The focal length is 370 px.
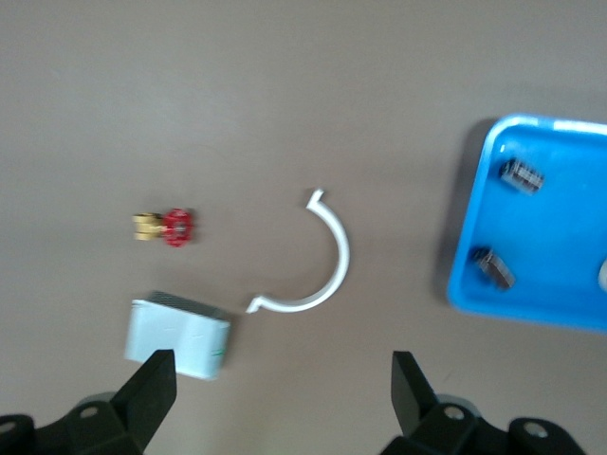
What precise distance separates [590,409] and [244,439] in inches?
21.73

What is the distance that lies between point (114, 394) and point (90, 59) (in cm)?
49.4

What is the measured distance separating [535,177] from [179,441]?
2.191ft

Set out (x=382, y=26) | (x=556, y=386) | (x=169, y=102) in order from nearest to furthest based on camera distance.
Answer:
(x=382, y=26), (x=169, y=102), (x=556, y=386)

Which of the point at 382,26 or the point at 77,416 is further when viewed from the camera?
the point at 382,26

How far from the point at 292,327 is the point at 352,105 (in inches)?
12.83

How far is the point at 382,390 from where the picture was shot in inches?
22.55

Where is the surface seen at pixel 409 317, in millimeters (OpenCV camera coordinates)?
(152, 126, 542)

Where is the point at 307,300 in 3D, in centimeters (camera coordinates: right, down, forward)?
(0.2, 9.8, 52.6)

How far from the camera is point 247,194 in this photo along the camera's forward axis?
1.653 ft

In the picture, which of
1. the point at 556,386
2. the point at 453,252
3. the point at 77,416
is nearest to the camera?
the point at 77,416

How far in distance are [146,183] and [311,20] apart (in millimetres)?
303

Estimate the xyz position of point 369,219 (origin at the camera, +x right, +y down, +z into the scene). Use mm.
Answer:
(87, -17, 508)

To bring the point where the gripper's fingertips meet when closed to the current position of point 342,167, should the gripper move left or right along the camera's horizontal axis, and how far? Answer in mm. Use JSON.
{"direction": "right", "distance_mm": 59}

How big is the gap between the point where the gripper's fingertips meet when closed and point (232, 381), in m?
0.46

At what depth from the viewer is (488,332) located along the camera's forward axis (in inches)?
21.44

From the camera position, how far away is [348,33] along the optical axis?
0.45 metres

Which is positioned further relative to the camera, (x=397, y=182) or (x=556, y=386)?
(x=556, y=386)

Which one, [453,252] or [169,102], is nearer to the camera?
[169,102]

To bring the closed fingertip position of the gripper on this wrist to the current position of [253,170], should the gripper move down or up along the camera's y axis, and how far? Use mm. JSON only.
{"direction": "up", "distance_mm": 145}

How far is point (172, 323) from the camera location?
1.690ft

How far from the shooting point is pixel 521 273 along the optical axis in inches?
20.45

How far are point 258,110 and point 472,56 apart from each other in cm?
27.7

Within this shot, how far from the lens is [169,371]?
145mm

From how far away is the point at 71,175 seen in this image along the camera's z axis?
50.5cm

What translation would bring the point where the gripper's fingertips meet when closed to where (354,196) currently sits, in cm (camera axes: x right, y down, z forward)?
(7.5, -11.0, 33.6)

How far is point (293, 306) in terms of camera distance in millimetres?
518
